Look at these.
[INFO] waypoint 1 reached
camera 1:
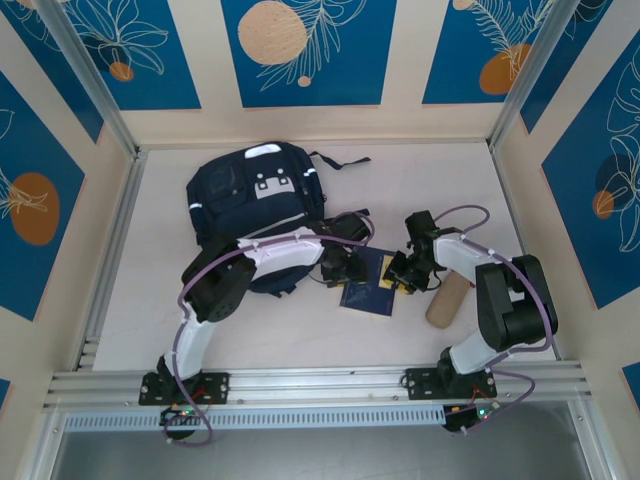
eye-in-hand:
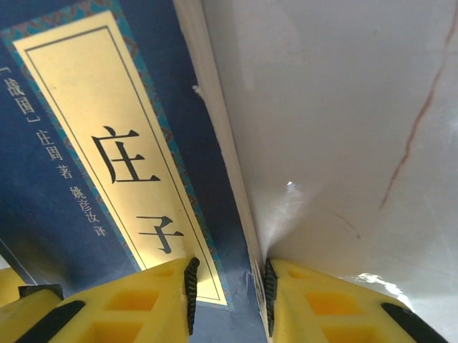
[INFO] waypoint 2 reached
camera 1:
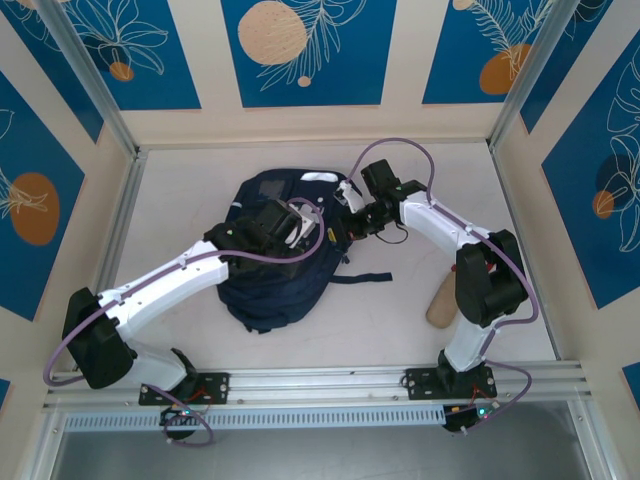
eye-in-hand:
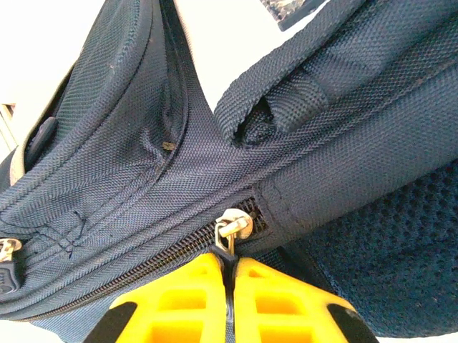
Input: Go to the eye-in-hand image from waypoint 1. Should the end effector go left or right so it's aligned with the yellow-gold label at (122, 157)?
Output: Left, judging by the image.
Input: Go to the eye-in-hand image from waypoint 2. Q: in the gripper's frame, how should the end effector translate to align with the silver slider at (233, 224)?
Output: 0.1 cm to the right and 1.8 cm up to line up with the silver slider at (233, 224).
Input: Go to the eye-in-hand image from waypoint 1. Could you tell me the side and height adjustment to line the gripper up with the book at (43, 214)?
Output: Correction is 7.4 cm to the left and 0.8 cm up.
